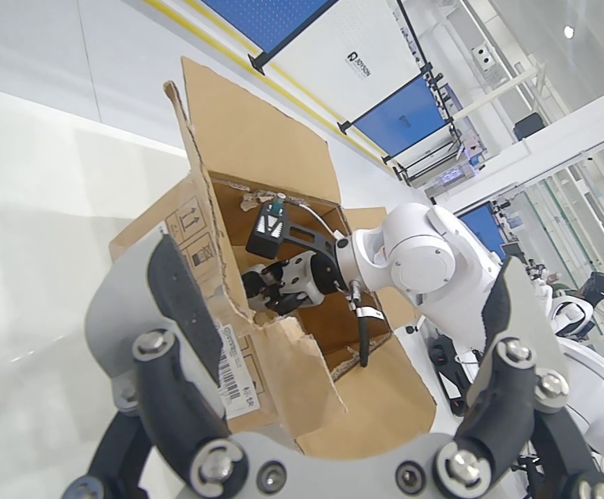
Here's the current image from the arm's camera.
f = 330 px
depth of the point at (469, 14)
6.12 m.

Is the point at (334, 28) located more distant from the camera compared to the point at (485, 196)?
No.

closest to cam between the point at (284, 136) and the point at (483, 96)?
The point at (284, 136).

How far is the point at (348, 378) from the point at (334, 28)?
2.76 m.

